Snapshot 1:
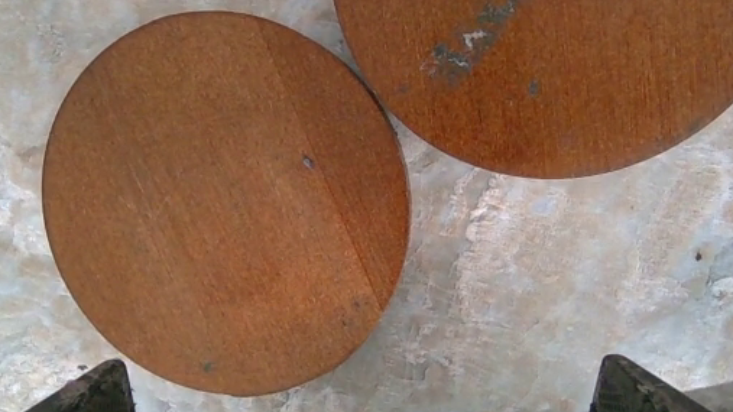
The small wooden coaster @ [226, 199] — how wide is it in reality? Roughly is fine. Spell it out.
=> eleven centimetres
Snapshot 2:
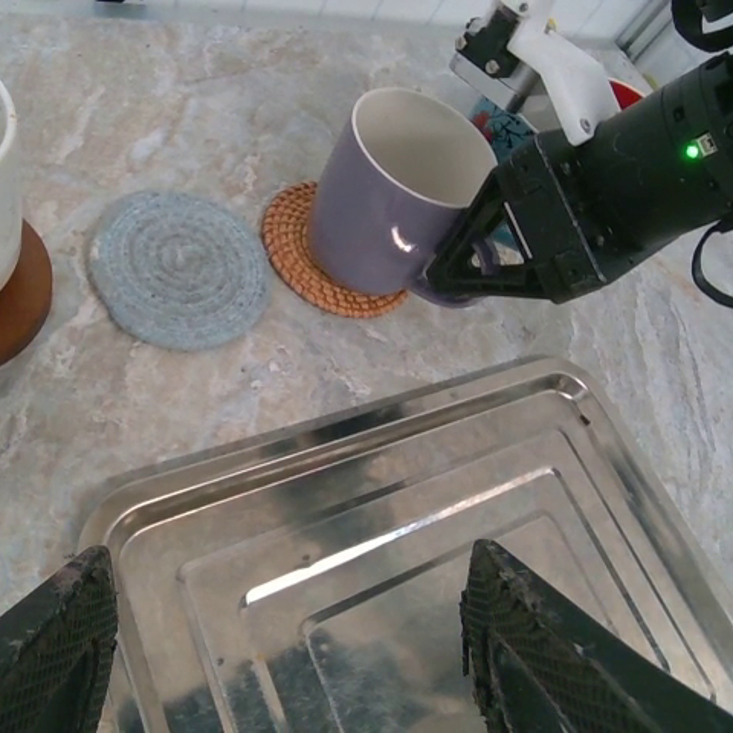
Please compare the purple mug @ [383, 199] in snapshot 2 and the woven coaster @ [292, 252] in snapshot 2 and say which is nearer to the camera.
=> the purple mug
